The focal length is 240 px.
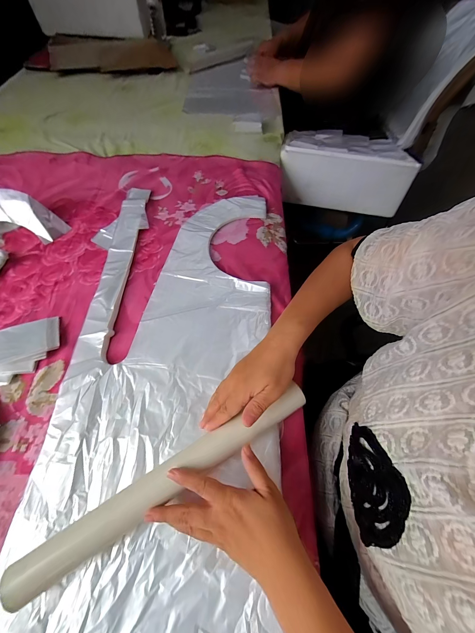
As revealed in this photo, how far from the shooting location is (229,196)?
1.872 ft

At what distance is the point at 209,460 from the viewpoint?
0.941 ft

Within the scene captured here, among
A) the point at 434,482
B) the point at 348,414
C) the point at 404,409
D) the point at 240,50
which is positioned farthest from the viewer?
the point at 240,50

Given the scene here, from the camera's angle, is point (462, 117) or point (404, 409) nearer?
point (404, 409)

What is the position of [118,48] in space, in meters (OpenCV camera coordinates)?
(-0.416, -0.938, 0.845)

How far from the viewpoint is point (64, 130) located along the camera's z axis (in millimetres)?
654

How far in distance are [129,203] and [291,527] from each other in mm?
621

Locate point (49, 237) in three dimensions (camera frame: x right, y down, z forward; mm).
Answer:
(-384, -162, 492)

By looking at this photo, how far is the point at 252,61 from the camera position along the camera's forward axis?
2.615ft

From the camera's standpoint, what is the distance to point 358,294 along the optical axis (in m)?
0.329

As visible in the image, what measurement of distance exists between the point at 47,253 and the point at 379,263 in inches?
23.12

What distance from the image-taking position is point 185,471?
270mm

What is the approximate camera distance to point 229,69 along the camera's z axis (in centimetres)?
81.6

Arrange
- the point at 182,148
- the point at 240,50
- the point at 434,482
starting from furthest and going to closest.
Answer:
1. the point at 240,50
2. the point at 182,148
3. the point at 434,482

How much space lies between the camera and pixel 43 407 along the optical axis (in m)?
0.348

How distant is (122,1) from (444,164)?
5.998 ft

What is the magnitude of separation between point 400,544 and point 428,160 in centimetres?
152.5

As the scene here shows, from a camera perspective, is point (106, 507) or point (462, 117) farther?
point (462, 117)

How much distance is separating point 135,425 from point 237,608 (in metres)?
0.224

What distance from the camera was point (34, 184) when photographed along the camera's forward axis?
569 millimetres

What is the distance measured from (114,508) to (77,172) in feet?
2.273

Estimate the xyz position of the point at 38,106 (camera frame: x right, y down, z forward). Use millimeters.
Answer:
(-571, -602, 692)

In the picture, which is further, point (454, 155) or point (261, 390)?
point (454, 155)
